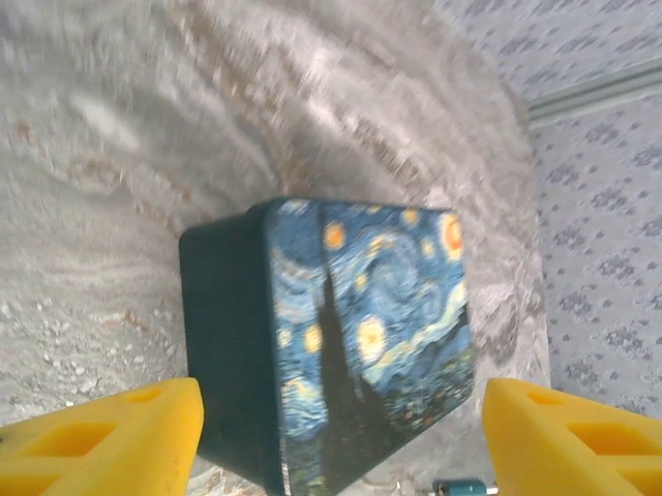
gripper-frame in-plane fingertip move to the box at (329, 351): 0.5 cm left and 4.6 cm down
